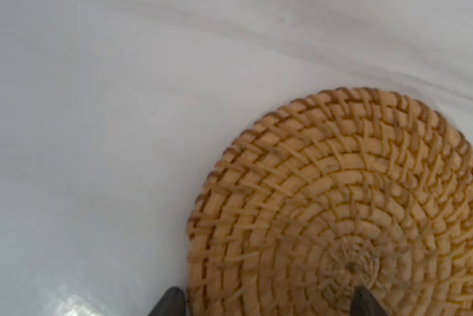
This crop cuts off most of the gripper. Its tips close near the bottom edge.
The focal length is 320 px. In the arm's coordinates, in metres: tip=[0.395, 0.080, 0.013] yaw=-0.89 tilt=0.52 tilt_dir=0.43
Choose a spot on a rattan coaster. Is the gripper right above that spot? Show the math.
Rattan coaster: pixel (345, 243)
Where the gripper would land: (265, 308)
Gap right in the image ≈ 0.025 m
Gap up in the image ≈ 0.017 m
Image right, in the arm's axes = (cos(yaw), sin(yaw)) = (cos(-0.89), sin(-0.89)) = (0.629, -0.777)
Image up, in the arm's axes = (-sin(yaw), cos(yaw)) = (0.777, 0.629)
Move = gap right × image right + gap up × image up = 0.025 × (0.629, -0.777) + 0.017 × (0.777, 0.629) = (0.029, -0.009) m
Goal = tip + move = (0.395, 0.080) + (0.029, -0.009) = (0.424, 0.071) m
Length of the move = √(0.029² + (-0.009)²) = 0.030 m
Lined up (within 0.02 m)? 0.030 ≥ 0.02, so no
